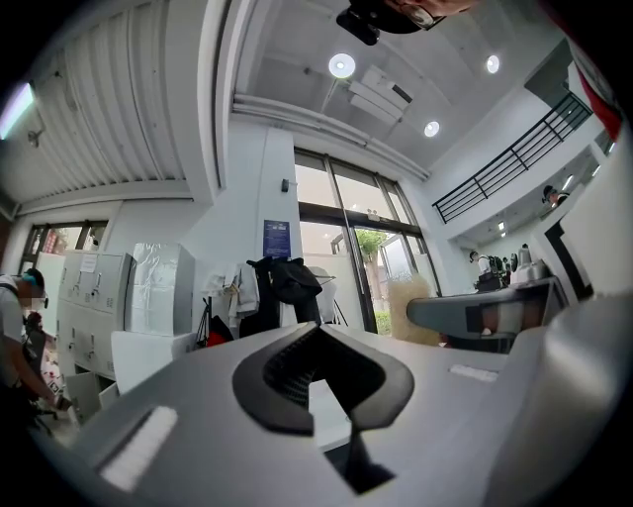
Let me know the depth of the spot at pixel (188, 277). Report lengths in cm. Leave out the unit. 106.4
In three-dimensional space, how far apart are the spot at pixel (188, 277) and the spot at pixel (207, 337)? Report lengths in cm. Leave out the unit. 54.3
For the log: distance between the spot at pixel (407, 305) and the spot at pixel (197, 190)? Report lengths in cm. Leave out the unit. 193.3
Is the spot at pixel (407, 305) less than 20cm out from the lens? yes
